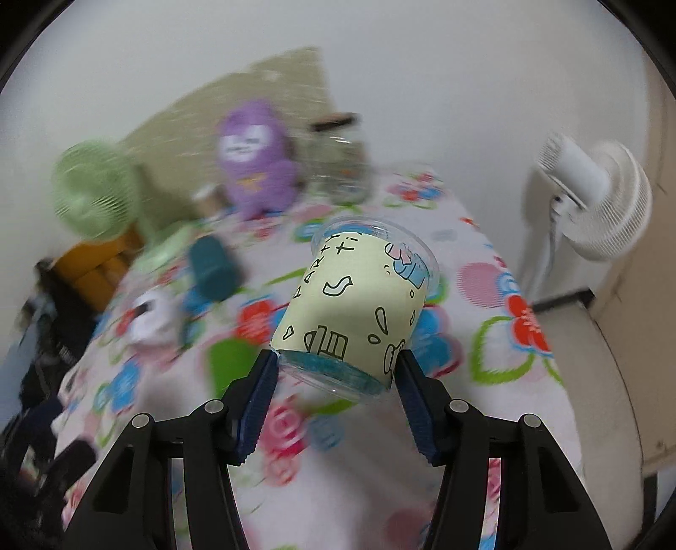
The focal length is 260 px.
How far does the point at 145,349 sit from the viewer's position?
0.763 ft

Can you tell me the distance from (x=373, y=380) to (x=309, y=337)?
0.026 metres

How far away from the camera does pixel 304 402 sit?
0.198 metres

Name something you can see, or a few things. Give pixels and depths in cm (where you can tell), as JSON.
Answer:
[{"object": "cup", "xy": [359, 305], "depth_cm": 8.7}, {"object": "white fan", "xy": [592, 203]}, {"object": "table", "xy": [524, 395], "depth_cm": 15.1}]

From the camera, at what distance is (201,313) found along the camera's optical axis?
12.07 inches

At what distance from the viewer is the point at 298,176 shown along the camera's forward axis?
0.432 m

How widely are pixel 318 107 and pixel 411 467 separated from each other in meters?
0.535

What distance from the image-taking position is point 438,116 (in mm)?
403

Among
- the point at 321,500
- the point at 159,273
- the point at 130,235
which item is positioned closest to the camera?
the point at 321,500

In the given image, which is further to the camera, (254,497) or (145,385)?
(145,385)

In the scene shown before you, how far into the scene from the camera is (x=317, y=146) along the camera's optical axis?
346 millimetres

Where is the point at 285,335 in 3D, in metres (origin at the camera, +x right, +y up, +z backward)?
(-0.018, -0.016, -0.091)

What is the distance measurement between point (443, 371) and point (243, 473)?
0.182 m

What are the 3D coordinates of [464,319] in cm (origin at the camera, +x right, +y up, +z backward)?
(11.6, -2.7, -21.4)

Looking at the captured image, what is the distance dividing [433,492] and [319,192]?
0.473 m

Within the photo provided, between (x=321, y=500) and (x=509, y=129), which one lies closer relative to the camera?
(x=321, y=500)

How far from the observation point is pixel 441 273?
25.8 centimetres

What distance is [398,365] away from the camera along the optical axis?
0.091m
